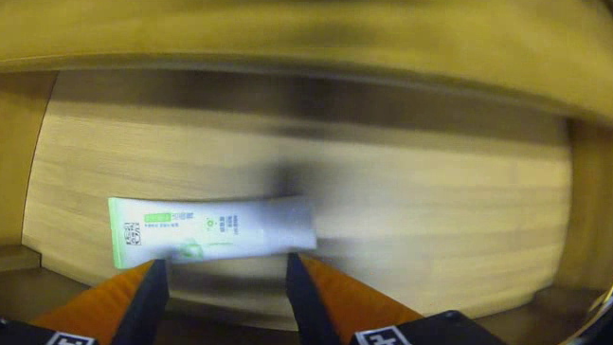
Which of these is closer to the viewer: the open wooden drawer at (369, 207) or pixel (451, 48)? Pixel (451, 48).
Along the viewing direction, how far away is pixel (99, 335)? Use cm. About 7.0 cm.
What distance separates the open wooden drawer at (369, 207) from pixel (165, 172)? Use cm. About 15.1 cm.
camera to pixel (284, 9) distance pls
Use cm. About 10.0 cm.
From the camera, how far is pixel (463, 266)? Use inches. About 8.3 in.
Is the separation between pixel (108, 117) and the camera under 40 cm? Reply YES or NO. YES.
